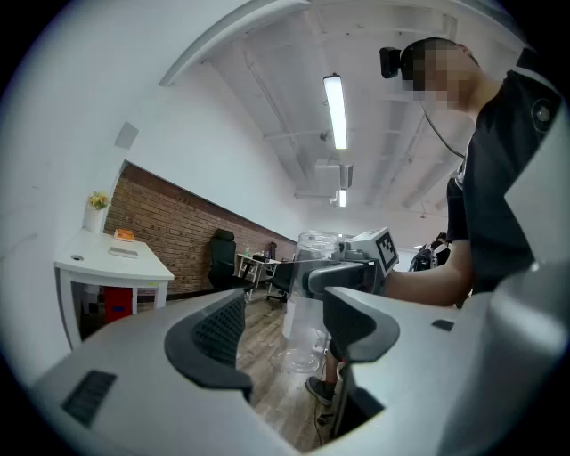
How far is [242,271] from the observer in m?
2.368

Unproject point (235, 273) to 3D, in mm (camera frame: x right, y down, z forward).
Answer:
(-871, 858, 2288)

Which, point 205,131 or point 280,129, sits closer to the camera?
point 205,131

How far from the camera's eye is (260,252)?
304.1 cm

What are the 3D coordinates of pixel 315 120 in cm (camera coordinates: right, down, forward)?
(54.5, -180.9, 191.3)

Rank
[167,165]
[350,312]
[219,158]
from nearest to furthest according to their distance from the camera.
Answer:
[350,312], [167,165], [219,158]

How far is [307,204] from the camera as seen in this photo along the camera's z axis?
530.4cm

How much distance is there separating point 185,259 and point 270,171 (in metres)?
2.220

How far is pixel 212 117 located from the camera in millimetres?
1295

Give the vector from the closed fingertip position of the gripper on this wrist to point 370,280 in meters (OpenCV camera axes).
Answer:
(0.126, 0.031, 0.068)

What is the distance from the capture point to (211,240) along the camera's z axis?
5.597 ft

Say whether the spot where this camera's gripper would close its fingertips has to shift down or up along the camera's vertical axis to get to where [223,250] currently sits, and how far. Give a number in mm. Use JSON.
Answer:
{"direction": "down", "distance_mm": 295}

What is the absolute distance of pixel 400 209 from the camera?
13.161 feet

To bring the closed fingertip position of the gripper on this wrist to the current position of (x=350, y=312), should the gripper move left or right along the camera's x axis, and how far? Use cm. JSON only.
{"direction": "right", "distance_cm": 2.7}

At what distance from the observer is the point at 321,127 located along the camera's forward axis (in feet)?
6.650

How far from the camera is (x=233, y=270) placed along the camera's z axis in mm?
1900

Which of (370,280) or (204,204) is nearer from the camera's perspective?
(370,280)

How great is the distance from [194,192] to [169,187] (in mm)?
289

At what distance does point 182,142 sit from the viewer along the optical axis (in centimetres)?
108.2

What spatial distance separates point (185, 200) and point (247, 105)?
1.749m

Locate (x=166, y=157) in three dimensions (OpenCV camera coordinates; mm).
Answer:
(-1155, -689, 994)

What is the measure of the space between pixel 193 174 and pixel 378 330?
1.778 metres

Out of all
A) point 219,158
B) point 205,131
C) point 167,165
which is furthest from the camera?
point 219,158

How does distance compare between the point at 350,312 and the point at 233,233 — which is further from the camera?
the point at 233,233

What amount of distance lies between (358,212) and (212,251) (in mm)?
4800

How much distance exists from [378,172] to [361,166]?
50.7 centimetres

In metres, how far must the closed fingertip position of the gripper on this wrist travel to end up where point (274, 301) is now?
2.666
